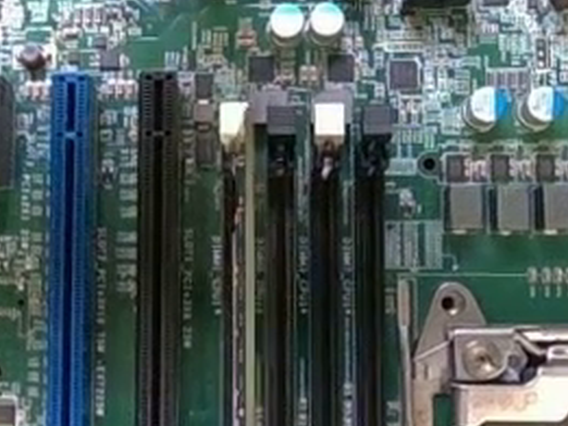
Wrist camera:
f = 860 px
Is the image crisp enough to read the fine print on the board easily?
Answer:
No, it's low-res and a bit blurry, so most of the small printing is hard to read.
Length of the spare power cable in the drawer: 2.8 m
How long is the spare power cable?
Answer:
2.8 m
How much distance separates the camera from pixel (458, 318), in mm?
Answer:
The camera is 201 millimeters from pixel (458, 318).
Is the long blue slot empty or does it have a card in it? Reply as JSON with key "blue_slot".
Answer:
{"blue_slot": "empty"}
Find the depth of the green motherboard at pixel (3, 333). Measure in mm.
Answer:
That's 198 millimeters.
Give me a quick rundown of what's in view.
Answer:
It's a close view of a green circuit board with long vertical slots, one blue and the others mostly black. Some of the slots have white or black latches at the top, and there are small chips and round capacitors along the upper part. A metal bracket with a screw sits at the lower right.
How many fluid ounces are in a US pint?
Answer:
There are 16 US fluid ounces in a US pint.
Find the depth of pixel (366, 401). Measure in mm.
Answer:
About 196 millimeters.
